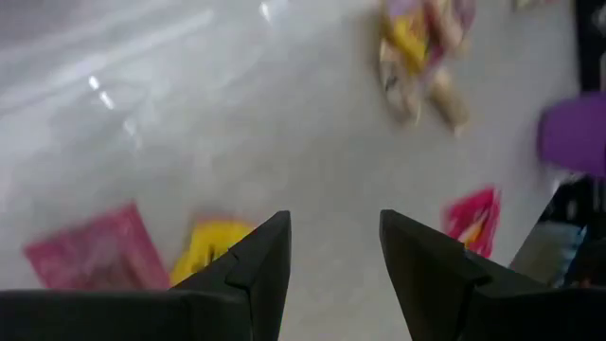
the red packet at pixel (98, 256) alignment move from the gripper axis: 12.7 centimeters left; 4.7 centimeters down
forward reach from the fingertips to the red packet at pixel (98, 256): 4.8 centimeters
